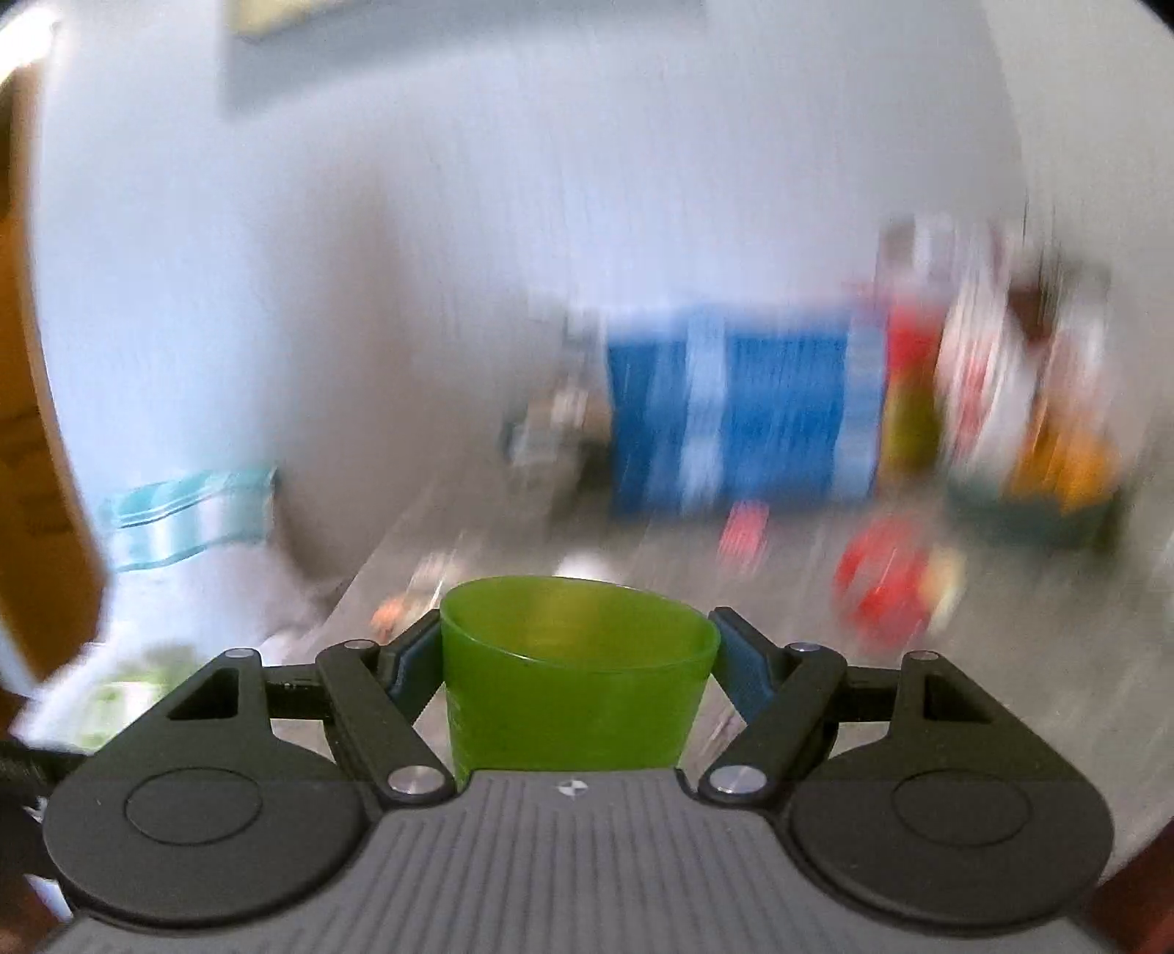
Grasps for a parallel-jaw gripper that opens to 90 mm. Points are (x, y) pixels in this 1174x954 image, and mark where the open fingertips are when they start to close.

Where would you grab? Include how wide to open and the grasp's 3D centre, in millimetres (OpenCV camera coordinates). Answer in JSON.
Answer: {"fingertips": [[712, 542], [774, 542]], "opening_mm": 57, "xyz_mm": [147, 44, 480]}

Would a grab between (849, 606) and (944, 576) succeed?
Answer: Yes

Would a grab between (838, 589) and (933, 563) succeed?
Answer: Yes

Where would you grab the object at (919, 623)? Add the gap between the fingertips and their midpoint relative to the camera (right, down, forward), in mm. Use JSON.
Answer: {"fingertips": [[834, 562], [946, 591]], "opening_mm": 90, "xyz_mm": [220, 60, 344]}

